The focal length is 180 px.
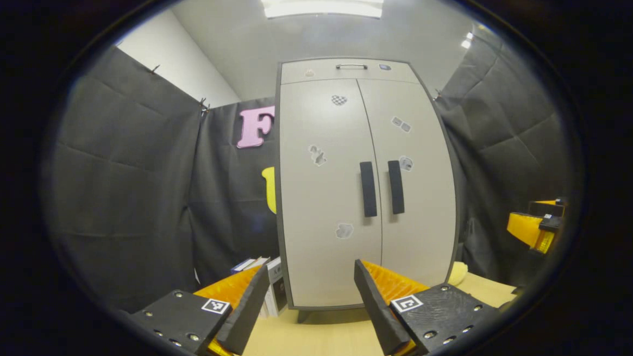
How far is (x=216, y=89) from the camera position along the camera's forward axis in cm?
207.6

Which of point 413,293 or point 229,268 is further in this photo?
point 229,268

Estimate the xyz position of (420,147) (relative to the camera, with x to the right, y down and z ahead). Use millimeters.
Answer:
(298, -99, 426)

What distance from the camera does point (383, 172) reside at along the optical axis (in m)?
0.45

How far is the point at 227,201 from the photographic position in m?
1.07

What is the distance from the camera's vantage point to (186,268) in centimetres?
74.6

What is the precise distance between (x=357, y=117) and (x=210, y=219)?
1.14m

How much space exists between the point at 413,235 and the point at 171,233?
3.953 feet

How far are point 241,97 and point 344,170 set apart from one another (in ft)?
11.62

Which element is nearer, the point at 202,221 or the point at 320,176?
the point at 320,176

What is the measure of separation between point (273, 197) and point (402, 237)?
0.85 metres

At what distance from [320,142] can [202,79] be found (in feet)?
8.13

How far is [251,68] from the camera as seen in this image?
87.77 inches

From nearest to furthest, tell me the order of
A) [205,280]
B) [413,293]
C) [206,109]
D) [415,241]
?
[413,293] → [415,241] → [205,280] → [206,109]

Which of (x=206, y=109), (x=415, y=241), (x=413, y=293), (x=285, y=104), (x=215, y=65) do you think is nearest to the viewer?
(x=413, y=293)

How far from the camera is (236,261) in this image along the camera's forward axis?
1.01m

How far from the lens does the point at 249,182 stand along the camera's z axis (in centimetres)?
110.4

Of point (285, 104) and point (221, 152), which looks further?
point (221, 152)

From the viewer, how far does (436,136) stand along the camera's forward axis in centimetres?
41.7

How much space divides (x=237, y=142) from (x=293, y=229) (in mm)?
990

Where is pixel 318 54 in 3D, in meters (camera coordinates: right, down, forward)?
(0.052, -2.117, 2.006)

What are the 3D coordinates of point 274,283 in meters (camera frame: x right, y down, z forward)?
(-0.158, 0.470, 0.548)

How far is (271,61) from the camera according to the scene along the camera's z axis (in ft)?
7.00
